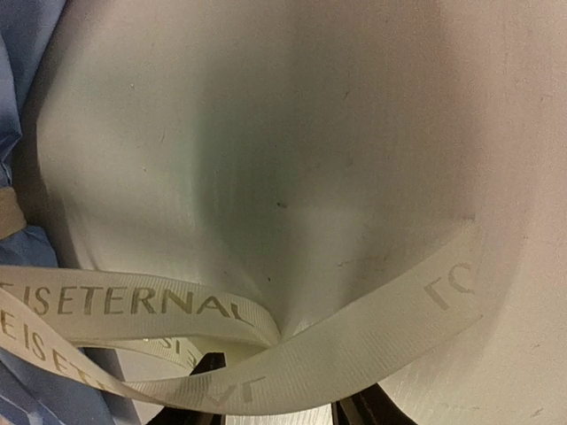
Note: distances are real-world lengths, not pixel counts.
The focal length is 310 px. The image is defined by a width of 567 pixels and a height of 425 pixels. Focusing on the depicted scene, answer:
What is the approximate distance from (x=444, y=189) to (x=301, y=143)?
4.3 centimetres

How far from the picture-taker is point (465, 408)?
9.5 cm

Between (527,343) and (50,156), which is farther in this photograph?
(50,156)

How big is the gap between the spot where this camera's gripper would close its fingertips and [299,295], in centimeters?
2.5

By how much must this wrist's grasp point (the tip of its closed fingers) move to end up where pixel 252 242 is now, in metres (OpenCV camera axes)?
(-0.010, -0.042, 0.001)

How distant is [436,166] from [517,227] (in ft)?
0.114

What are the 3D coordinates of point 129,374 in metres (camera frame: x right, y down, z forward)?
(-0.077, 0.085, 0.132)

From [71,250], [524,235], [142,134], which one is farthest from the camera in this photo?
[71,250]

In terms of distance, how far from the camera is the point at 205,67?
0.084m

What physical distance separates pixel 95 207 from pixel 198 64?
2.72 inches

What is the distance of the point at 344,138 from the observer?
0.081 metres

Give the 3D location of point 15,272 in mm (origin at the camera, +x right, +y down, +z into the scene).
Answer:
(-88, 20, 75)

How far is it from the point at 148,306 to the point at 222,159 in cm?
5.0

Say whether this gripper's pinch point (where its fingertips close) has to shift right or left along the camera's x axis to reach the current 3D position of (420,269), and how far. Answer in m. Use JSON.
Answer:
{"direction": "right", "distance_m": 0.041}

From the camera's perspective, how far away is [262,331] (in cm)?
9.6

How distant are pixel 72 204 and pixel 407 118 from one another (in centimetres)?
12.9

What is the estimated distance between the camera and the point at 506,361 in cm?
8.5

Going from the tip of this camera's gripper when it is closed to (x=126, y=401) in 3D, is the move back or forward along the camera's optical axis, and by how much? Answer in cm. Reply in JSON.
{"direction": "forward", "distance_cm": 4.9}

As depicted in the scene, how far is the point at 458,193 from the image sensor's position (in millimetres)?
77

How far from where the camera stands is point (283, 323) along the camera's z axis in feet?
0.330

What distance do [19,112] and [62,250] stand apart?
7.1 cm

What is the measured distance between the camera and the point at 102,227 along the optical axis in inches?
4.28

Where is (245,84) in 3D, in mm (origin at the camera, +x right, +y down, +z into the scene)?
(-9, -37, 82)

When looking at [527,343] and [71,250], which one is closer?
[527,343]

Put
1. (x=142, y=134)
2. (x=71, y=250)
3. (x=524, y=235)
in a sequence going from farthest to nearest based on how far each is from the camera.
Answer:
1. (x=71, y=250)
2. (x=142, y=134)
3. (x=524, y=235)

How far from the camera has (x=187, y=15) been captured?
0.080m
